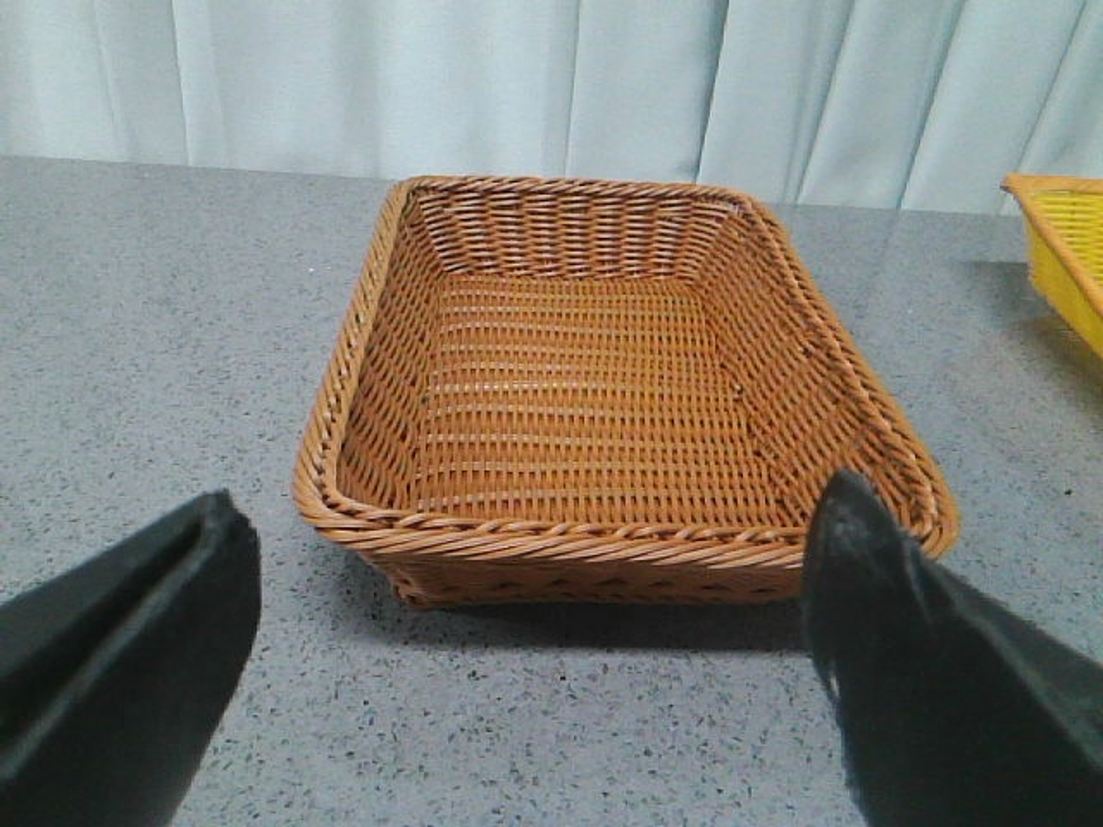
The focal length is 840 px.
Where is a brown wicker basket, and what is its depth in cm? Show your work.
Location: (354, 371)
Edge pixels: (320, 393), (882, 386)
Apparent size = √((882 - 320)² + (393 - 386)²) = 562 px
Physical size ≈ 24.3 cm
Distance = focal length × physical size / apparent size = 840 × 24.3 / 562 = 36.3 cm
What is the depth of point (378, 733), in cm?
29.0
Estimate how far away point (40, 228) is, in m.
0.59
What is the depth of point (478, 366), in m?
0.47
